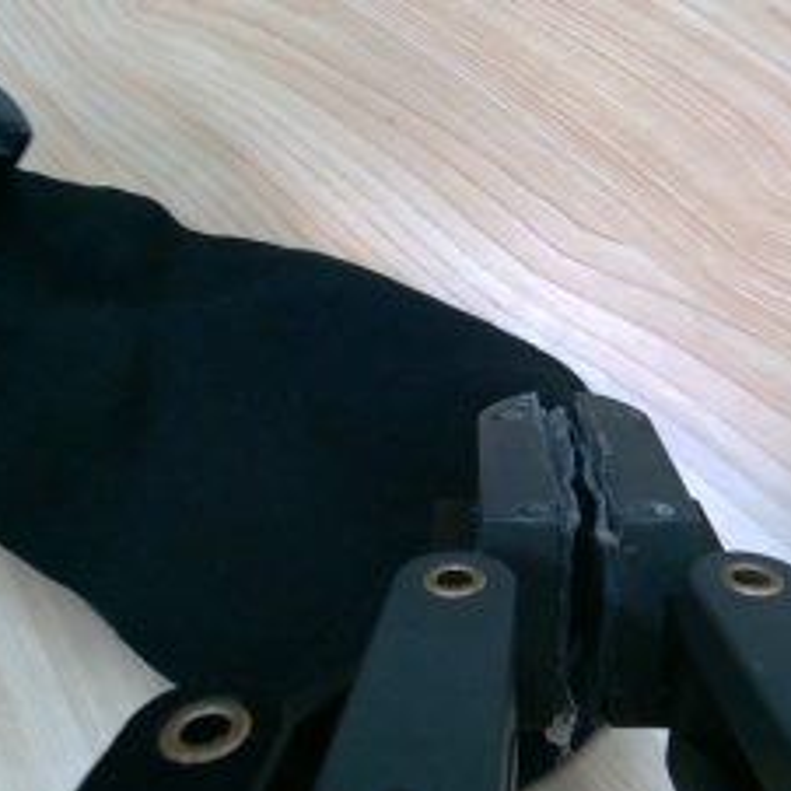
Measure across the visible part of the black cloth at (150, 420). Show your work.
Real span ≈ 9.7 cm
Edges: (37, 566), (284, 249)
Span in the image = √((284 - 37)² + (566 - 249)²) = 402 px
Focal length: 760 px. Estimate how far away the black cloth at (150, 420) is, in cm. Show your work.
Depth = focal length · real span / span in the image = 760 · 9.7 / 402 = 18.3 cm
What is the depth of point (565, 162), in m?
0.211
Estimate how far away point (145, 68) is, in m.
0.271
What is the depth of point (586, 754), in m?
0.135
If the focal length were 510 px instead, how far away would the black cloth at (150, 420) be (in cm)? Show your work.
Depth = focal length · real span / span in the image = 510 · 9.7 / 402 = 12.3 cm
